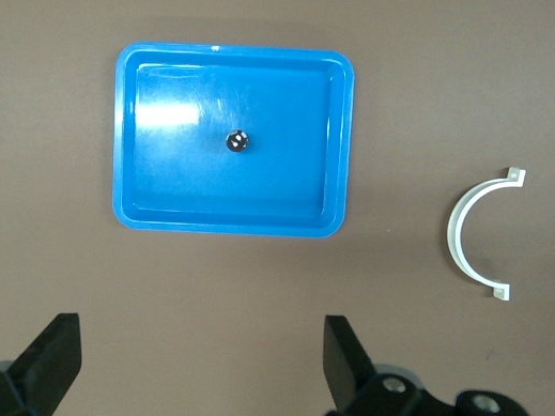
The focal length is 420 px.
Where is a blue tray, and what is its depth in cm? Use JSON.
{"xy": [232, 135], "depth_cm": 56.5}
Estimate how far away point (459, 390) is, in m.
0.65
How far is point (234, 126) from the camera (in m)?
0.61
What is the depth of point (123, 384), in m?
0.65
